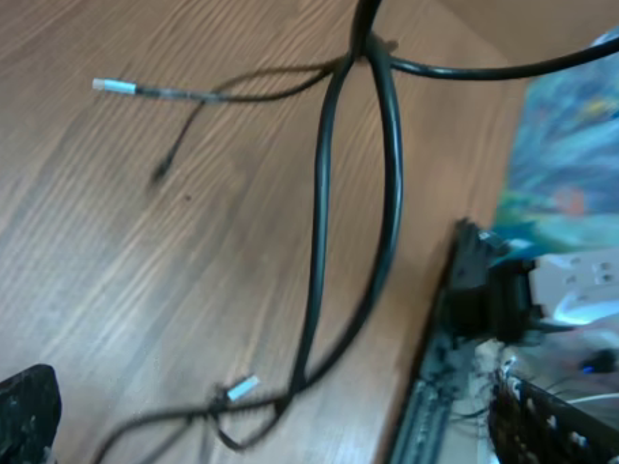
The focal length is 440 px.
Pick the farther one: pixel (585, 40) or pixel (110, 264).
pixel (585, 40)
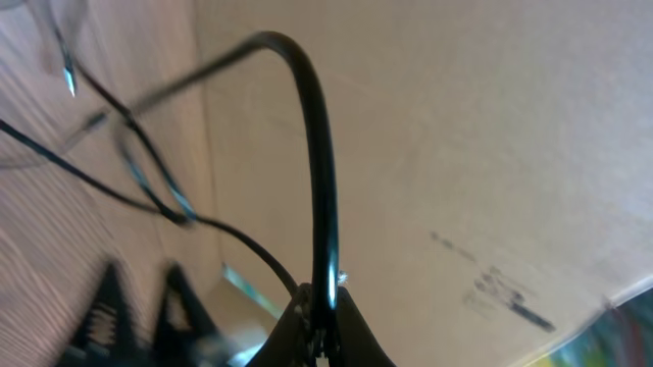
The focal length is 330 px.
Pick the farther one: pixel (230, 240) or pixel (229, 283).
pixel (229, 283)
